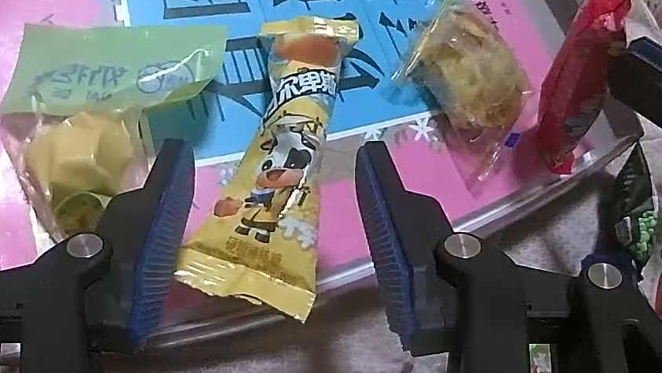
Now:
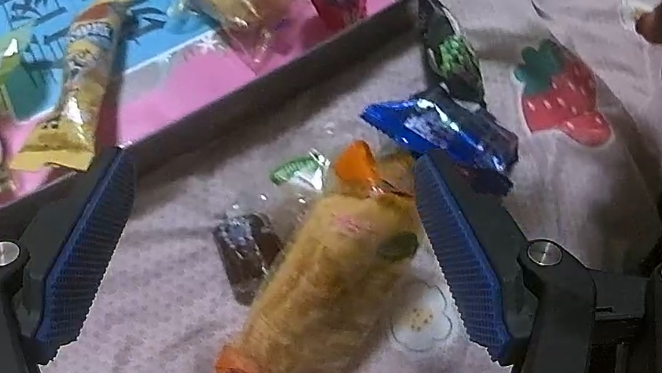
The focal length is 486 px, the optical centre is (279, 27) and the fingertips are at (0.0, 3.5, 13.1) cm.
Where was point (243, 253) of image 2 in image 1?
out of view
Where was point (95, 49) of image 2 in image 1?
[324, 117]
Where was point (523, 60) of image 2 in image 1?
out of view
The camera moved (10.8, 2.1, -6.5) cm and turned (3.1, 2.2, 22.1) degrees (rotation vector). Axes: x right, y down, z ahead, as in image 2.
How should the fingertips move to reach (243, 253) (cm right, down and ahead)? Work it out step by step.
Match in image 1: out of view, so can't triangulate
Estimated depth ≈ 17.8 cm
Right of the camera ≈ -1.4 cm
Down from the camera ≈ 9.0 cm
Offset = (right, down, depth) - fingertips = (-1.4, 9.0, 17.8) - (0.0, 3.5, 13.1) = (-1.4, 5.5, 4.7) cm
Between the fingers? no
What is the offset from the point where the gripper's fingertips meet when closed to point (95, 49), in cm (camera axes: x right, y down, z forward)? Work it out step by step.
Match in image 1: (324, 117)
Lens distortion: small
Without the rotation = (324, 117) rotated by (-3.1, -2.2, -22.1) degrees = (342, 123)
Parallax in x = 342 - 95 = 247 px
Pixels from centre = 342 - 279 = 63 px
Depth = (focal length × move right - pixels from centre × move ahead) / parallax = (486 × 10.8 - 63 × (-6.5)) / 247 = (5248.8 - (-409.5)) / 247 = 5658.3 / 247 = 22.9 cm
Right of the camera ≈ -9.1 cm
Down from the camera ≈ 1.1 cm
Offset = (right, down, depth) - fingertips = (-9.1, 1.1, 22.9) - (0.0, 3.5, 13.1) = (-9.1, -2.4, 9.8) cm
Between the fingers? no
